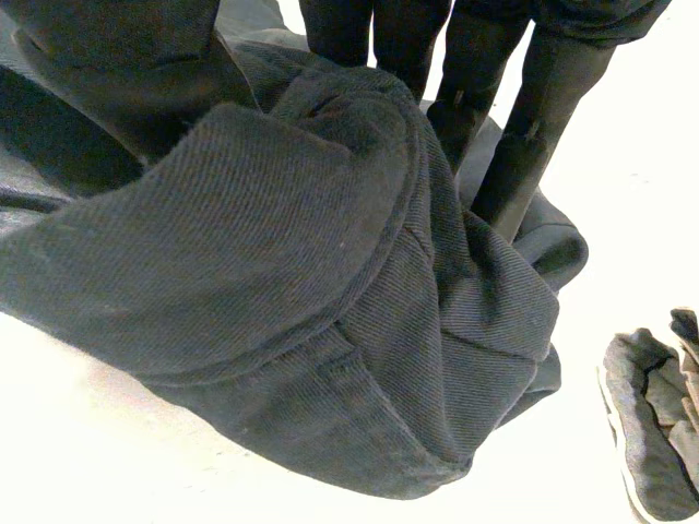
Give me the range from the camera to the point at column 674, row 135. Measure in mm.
533 mm
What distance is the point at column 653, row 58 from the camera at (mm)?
516 mm
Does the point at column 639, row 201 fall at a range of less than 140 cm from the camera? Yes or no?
yes
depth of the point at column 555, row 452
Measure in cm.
25.9 cm
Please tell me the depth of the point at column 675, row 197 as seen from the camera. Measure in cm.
55.5 cm
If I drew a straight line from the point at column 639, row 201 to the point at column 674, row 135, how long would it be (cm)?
8.8 cm
